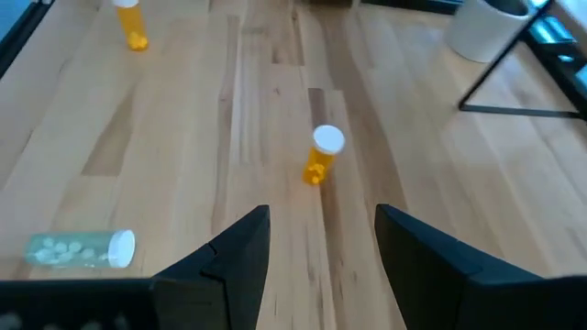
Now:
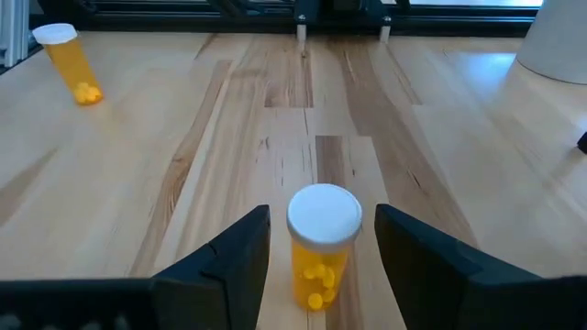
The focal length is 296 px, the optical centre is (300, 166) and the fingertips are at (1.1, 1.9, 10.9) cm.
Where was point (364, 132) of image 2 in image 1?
[338, 87]
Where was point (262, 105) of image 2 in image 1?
[270, 62]
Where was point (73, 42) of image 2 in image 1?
[136, 5]
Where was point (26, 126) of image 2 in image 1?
[100, 67]
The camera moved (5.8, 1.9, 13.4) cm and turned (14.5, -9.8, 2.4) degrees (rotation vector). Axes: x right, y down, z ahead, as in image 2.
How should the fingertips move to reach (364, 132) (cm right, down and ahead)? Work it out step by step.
In image 1: (338, 87)
Lens distortion: small
With the camera's turn undone = (338, 87) rotated by (-14.5, 9.8, -2.4) degrees = (387, 160)
Disparity in y = 160 - 132 = 28 px
Pixels from centre = 160 - 166 = -6 px
Depth = (focal length * move down - pixels from centre * move ahead) / disparity = (296 * 1.9 - (-6) * 13.4) / 28 = (562.4 - (-80.4)) / 28 = 642.8 / 28 = 23.0 cm
Right of the camera = (x - centre x) * depth / focal length = (364 - 300) * 23.0 / 296 = 5.0 cm
Down from the camera = (y - centre y) * depth / focal length = (132 - 166) * 23.0 / 296 = -2.6 cm
From the fingertips = (right, down, depth) - fingertips = (5.0, -2.6, 23.0) - (1.1, 1.9, 10.9) = (3.9, -4.5, 12.1) cm
Would closing now pinch that exact spot? no
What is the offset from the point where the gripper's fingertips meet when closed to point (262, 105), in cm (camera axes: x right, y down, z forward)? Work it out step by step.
In image 1: (270, 62)
Lens distortion: small
With the camera's turn undone = (270, 62) rotated by (-14.5, 9.8, -2.4) degrees = (319, 141)
Disparity in x = 319 - 262 = 57 px
Pixels from centre = 319 - 300 = 19 px
Depth = (focal length * move right - pixels from centre * move ahead) / disparity = (296 * 5.8 - 19 * 13.4) / 57 = (1716.8 - 254.6) / 57 = 1462.2 / 57 = 25.7 cm
Right of the camera = (x - centre x) * depth / focal length = (262 - 300) * 25.7 / 296 = -3.3 cm
Down from the camera = (y - centre y) * depth / focal length = (105 - 166) * 25.7 / 296 = -5.3 cm
From the fingertips = (right, down, depth) - fingertips = (-3.3, -5.3, 25.7) - (1.1, 1.9, 10.9) = (-4.4, -7.2, 14.8) cm
Would closing now pinch that exact spot? no
